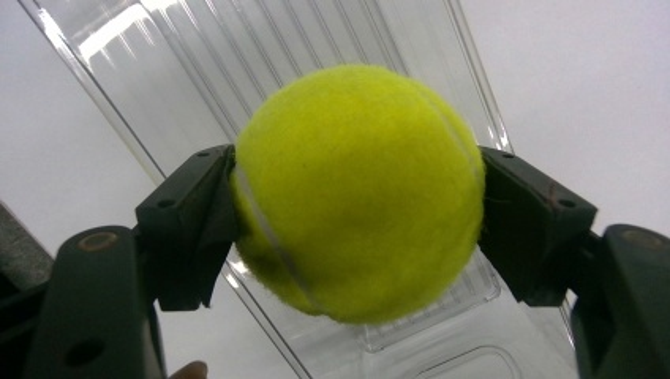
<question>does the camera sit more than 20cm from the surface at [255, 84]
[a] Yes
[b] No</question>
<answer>b</answer>
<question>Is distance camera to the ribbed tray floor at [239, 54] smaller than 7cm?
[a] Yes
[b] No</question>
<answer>b</answer>
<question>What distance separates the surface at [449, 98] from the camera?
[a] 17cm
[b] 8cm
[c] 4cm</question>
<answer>a</answer>
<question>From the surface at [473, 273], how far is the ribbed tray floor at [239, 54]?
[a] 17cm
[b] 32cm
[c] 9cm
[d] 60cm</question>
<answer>a</answer>
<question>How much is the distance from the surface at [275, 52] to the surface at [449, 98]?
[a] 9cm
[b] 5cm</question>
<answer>a</answer>
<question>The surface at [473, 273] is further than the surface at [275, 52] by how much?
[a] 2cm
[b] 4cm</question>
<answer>b</answer>
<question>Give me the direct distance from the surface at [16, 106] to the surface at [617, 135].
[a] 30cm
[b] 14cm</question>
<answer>a</answer>
